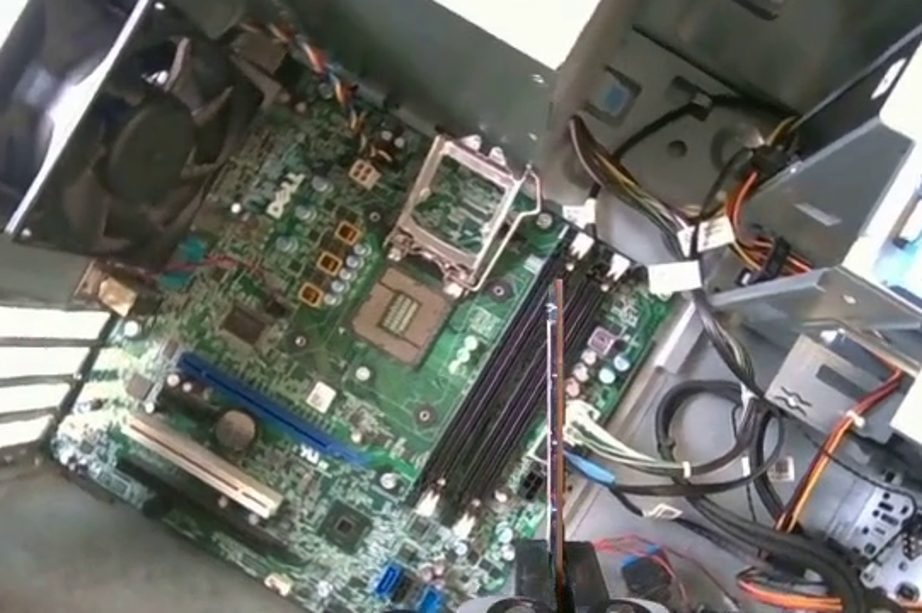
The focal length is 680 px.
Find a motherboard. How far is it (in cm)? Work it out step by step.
Location: (321, 399)
Opposite edges: (238, 568), (485, 152)
Size in pixels = √((485 - 238)² + (568 - 152)²) = 484 px
Physical size ≈ 24.9 cm
Depth = focal length · physical size / size in pixels = 680 · 24.9 / 484 = 35.0 cm
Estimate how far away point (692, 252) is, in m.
0.319
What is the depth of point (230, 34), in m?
0.270
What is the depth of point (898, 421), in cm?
20.5
